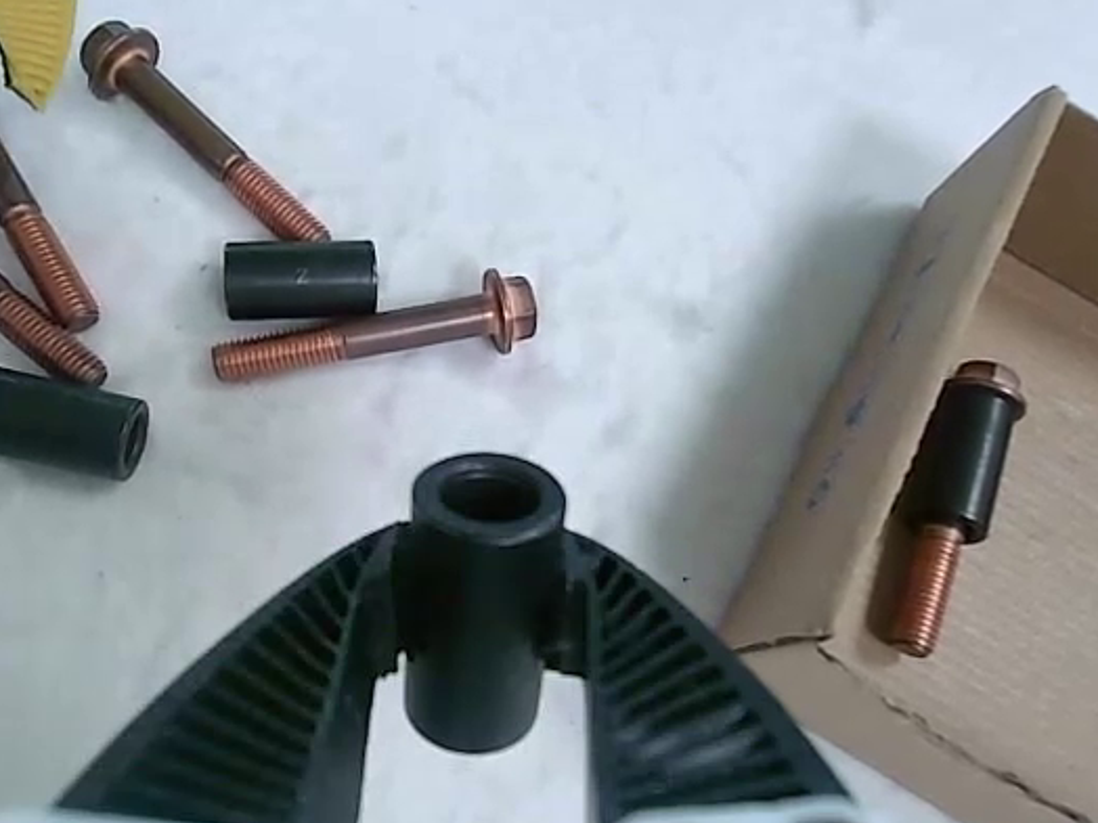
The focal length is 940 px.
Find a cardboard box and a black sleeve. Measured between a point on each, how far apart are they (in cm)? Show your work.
Cardboard box: pixel (860, 484), depth ~ 18.5 cm
Black sleeve: pixel (296, 279), depth ~ 20.4 cm
Offset in the image plane ~ 12.2 cm
Depth offset = 20.4 - 18.5 = 1.9 cm
Distance = sqrt(offset in the image plane**2 + depth offset**2) = sqrt(12.2**2 + 1.9**2) = 12.3 cm
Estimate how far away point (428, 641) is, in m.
0.12
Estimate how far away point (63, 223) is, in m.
0.21
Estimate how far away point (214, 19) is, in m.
0.24
